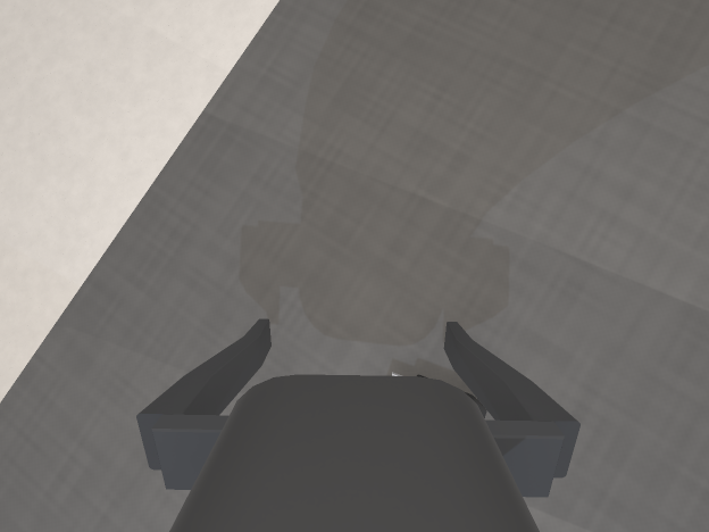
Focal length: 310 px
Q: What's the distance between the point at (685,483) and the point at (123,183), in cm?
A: 154.9 cm
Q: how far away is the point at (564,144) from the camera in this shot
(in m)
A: 0.164 m
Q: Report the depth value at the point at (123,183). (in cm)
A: 120.7 cm
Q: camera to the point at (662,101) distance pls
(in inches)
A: 6.4 in
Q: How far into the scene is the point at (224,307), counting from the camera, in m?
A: 0.172 m
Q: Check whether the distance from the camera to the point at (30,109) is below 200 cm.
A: yep
